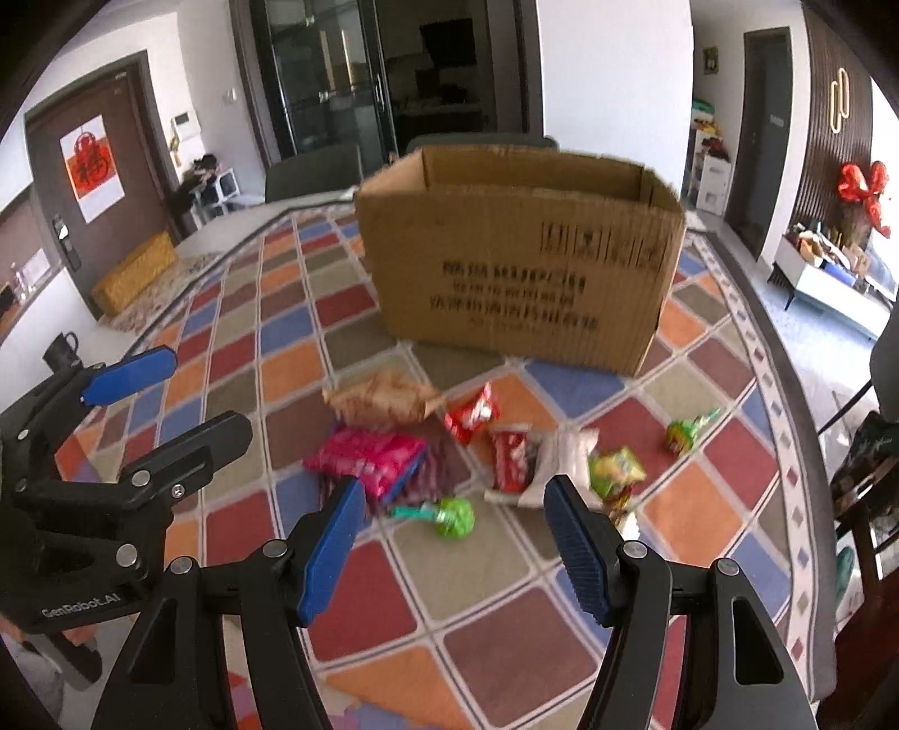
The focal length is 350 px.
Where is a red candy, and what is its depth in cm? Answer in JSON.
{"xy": [463, 421], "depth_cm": 23.5}
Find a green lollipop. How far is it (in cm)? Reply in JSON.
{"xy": [454, 515], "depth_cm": 18.7}
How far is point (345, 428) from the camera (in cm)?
24.7
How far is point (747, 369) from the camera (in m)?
0.258
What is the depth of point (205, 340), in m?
0.376
